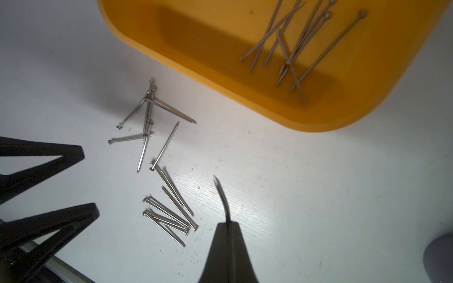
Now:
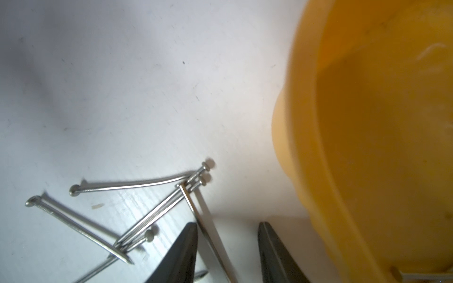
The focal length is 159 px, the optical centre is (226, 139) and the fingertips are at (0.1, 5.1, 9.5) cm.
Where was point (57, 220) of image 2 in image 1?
[121, 143]
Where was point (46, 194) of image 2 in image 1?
[112, 138]
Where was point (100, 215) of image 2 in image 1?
[132, 131]
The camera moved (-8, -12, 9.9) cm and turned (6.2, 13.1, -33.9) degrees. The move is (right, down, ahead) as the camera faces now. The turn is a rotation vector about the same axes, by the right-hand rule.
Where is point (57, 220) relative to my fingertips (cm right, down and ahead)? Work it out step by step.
Same point in image 1: (121, 143)
Lens distortion: small
Corrected for the turn = (121, 143) rotated by (-6.2, -13.1, 33.9) degrees = (77, 80)
Shift in y = 80 − 220 = -140 px
Pixels from centre = 80 − 139 = -59 px
Depth = (focal length × move down − pixels from centre × move ahead) / shift = (159 × (-12) − (-59) × 9.9) / (-140) = (-1908 − (-584.1)) / (-140) = -1323.9 / (-140) = 9.5 cm
Right of the camera ≈ -10.1 cm
Down from the camera ≈ 4.5 cm
From the fingertips = (right, down, depth) − fingertips = (-10.1, 4.5, 9.5) − (0.1, 5.1, 9.5) = (-10.2, -0.6, 0.0) cm
Is that point where the fingertips would close? no
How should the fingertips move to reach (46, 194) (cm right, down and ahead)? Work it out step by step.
Same point in image 1: (112, 138)
Lens distortion: small
Corrected for the turn = (112, 138) rotated by (-6.2, -13.1, 33.9) degrees = (71, 68)
Shift in y = 68 − 194 = -126 px
Pixels from centre = 68 − 139 = -71 px
Depth = (focal length × move down − pixels from centre × move ahead) / shift = (159 × (-12) − (-71) × 9.9) / (-126) = (-1908 − (-702.9)) / (-126) = -1205.1 / (-126) = 9.6 cm
Right of the camera ≈ -10.9 cm
Down from the camera ≈ 3.1 cm
From the fingertips = (right, down, depth) − fingertips = (-10.9, 3.1, 9.6) − (0.1, 5.1, 9.5) = (-11.0, -2.0, 0.1) cm
Is that point where the fingertips would close? no
